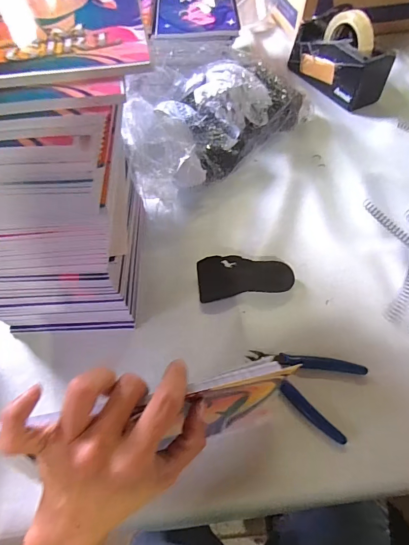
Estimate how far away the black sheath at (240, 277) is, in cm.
45.5
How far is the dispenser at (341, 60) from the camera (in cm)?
66.5
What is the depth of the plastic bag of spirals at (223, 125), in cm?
53.9
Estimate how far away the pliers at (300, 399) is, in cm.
38.1
